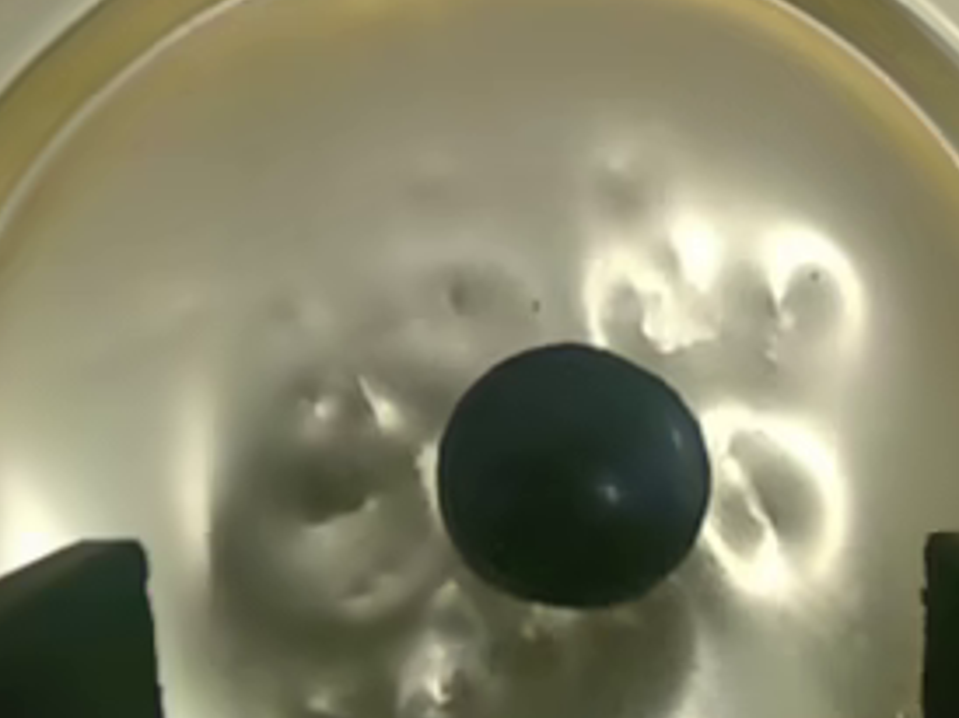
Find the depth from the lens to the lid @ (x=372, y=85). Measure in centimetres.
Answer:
16.0 cm.
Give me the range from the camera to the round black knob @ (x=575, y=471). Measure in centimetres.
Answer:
12.7 cm.
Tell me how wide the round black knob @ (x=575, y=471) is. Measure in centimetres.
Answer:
2.7 cm.
